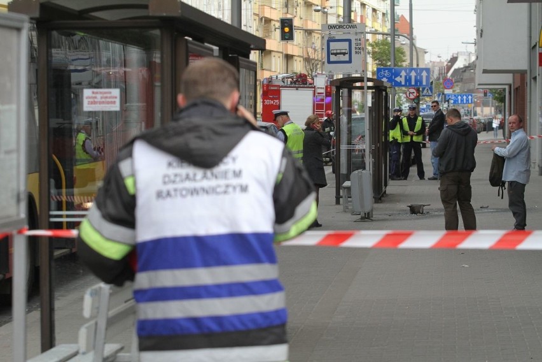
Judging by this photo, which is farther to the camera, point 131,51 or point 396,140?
point 396,140

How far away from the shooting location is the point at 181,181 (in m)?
3.10

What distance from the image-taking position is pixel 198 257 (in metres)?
3.08

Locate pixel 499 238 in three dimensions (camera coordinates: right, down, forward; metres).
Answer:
(1.14, 0.29, 4.68)

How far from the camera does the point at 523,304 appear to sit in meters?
8.01

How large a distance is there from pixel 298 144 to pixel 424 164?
19.2m

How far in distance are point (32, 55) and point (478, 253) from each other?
560 cm

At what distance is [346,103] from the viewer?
17484mm

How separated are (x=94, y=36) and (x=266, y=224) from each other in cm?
350

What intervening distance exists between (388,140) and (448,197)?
835 centimetres

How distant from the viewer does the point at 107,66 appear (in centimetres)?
678

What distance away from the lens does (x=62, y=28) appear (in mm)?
5742

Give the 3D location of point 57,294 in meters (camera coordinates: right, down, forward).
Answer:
(-2.06, 1.10, 9.05)

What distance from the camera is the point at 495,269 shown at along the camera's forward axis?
9938mm

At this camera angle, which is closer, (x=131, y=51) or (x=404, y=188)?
(x=131, y=51)

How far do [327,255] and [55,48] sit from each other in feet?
19.5

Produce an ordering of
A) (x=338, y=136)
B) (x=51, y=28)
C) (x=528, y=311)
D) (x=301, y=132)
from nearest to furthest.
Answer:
(x=51, y=28) < (x=528, y=311) < (x=301, y=132) < (x=338, y=136)

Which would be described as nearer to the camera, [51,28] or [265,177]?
[265,177]

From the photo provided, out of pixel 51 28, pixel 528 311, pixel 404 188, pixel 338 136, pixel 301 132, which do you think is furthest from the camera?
pixel 404 188

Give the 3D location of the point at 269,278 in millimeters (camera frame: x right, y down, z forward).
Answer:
(-5, 328, 3146)

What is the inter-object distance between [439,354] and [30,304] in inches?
173

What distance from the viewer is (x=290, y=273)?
10008 mm

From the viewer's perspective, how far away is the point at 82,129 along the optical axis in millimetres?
6695
